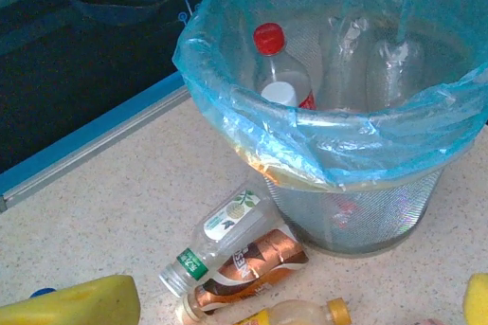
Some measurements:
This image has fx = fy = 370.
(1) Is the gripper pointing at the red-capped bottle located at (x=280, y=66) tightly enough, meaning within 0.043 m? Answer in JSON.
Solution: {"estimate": true}
